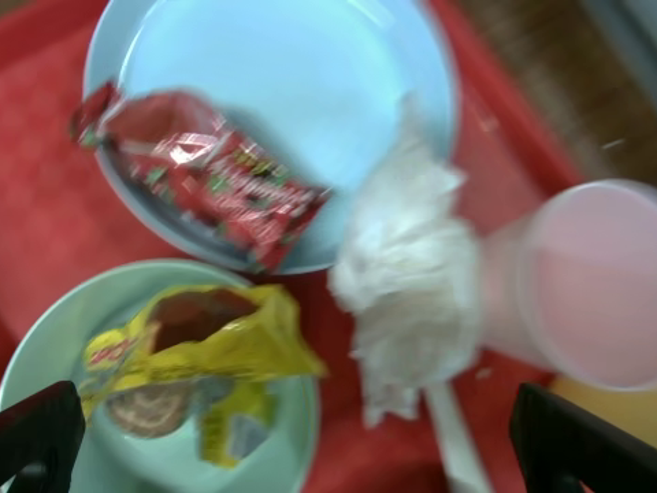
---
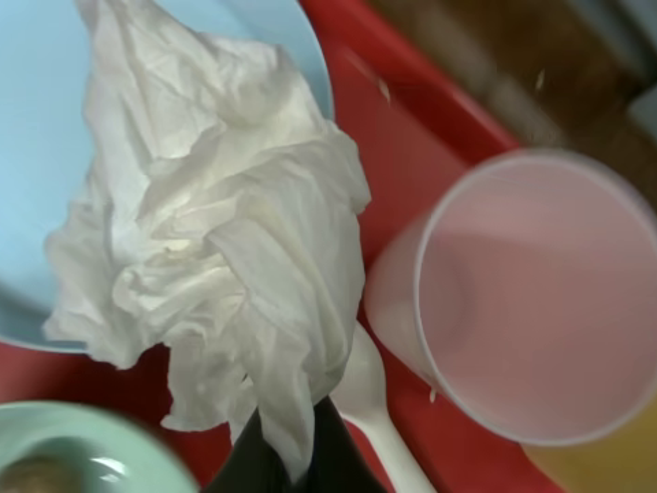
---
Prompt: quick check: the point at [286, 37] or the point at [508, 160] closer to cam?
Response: the point at [508, 160]

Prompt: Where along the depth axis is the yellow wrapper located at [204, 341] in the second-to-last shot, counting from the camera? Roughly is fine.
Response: 148 mm

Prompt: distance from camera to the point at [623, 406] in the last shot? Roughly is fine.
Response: 120 mm

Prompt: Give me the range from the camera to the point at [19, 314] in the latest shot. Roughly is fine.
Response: 163 mm

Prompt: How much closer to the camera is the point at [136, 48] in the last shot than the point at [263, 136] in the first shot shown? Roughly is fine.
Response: 151 mm

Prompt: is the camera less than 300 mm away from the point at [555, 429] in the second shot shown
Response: yes

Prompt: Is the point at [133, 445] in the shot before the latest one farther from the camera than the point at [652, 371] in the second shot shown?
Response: yes

